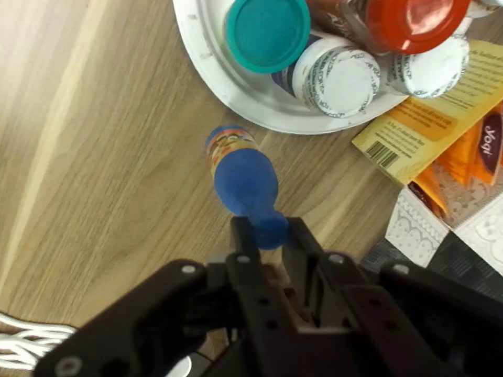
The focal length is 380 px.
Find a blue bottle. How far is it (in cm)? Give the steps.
Position in the image: (247, 180)
Edge pixels: (217, 194), (277, 180)
Size in pixels = sqrt((277 - 217)^2 + (194 - 180)^2) = 62 px
True size ≈ 3.2 cm
Distance = focal length * true size / size in pixels = 380 * 3.2 / 62 = 19.6 cm
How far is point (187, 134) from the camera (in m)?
0.313
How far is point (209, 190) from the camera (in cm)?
34.1
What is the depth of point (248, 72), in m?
0.282
